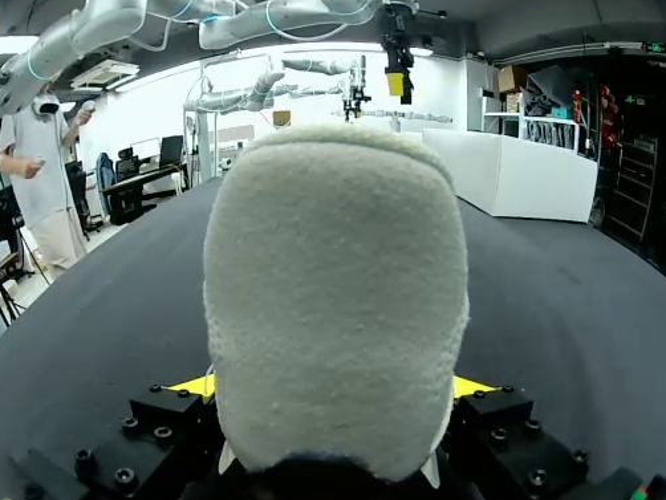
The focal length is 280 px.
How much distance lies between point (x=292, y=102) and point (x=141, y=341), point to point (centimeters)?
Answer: 429.5
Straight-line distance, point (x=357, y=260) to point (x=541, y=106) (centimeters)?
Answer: 401.3
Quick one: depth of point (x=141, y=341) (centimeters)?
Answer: 16.0
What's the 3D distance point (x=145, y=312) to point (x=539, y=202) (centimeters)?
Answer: 59.3
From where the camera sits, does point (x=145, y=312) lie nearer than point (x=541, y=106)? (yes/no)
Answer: yes
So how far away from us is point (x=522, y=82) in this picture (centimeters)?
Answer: 306.8
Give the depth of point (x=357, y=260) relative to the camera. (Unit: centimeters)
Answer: 5.6
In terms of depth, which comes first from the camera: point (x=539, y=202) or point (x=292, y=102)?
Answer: point (x=539, y=202)
